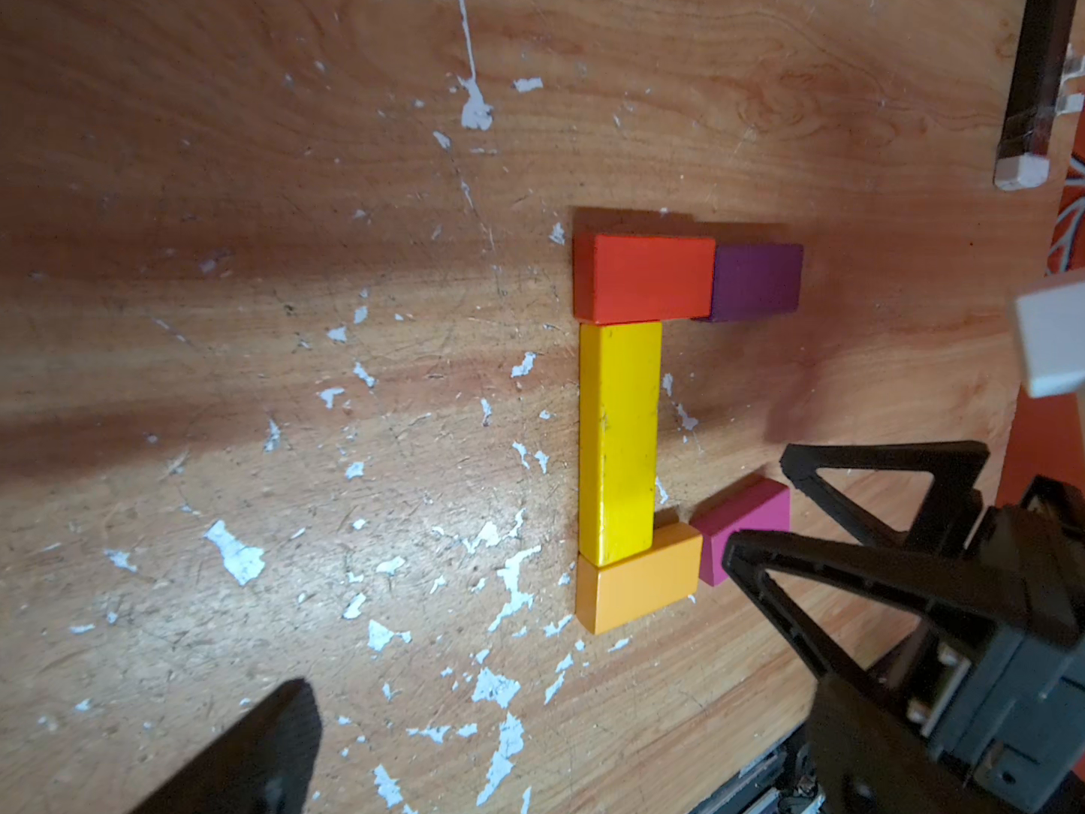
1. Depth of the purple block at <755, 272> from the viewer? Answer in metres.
around 0.215m
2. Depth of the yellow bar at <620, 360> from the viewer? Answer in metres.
around 0.187m
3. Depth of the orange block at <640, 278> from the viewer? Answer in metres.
around 0.182m
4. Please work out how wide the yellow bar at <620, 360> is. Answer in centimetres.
around 3.2cm
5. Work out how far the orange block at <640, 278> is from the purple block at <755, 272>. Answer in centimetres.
around 6.4cm
